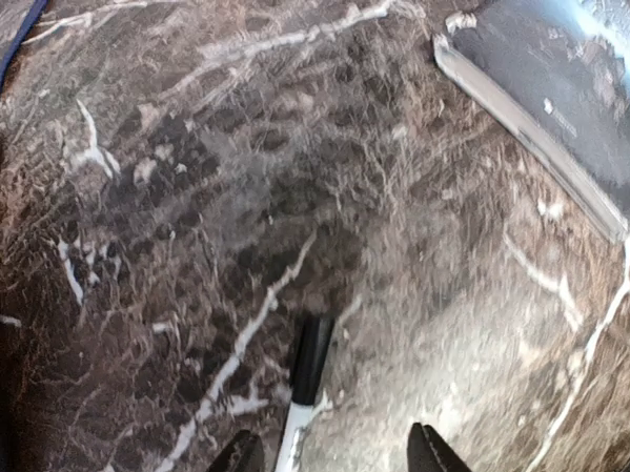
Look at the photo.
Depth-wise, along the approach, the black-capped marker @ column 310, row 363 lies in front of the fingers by 6.3 centimetres.
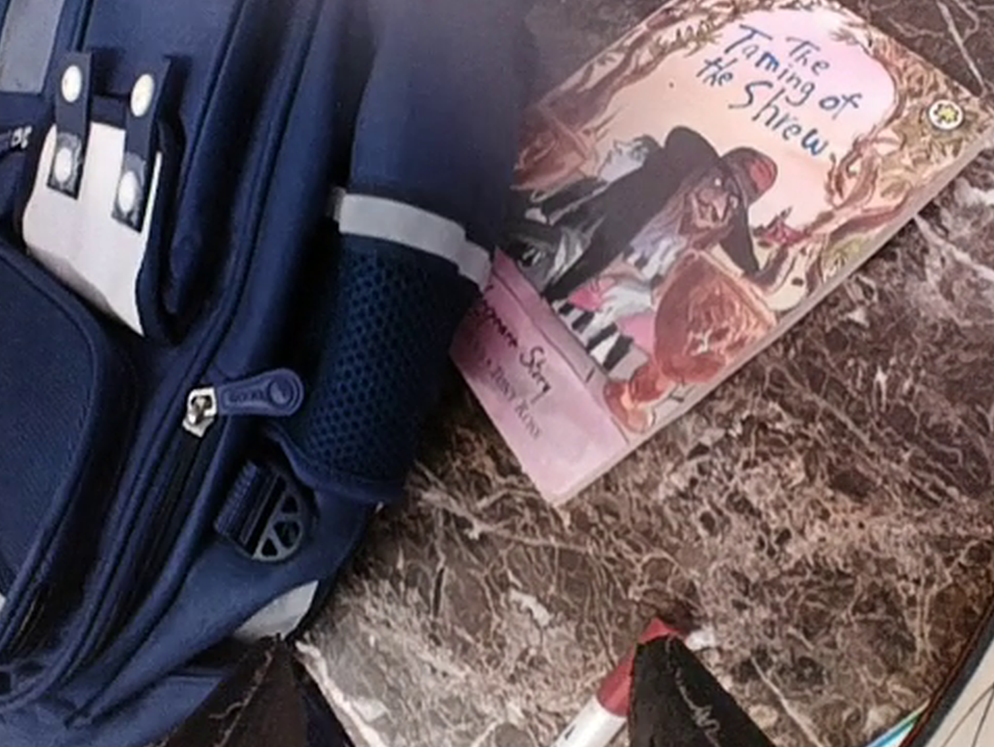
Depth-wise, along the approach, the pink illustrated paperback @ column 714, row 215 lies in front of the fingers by 14.9 centimetres.
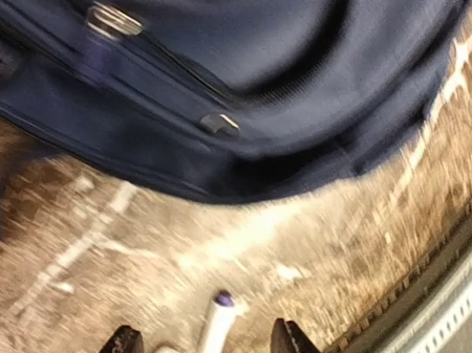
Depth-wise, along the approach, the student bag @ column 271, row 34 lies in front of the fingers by 8.7 centimetres.
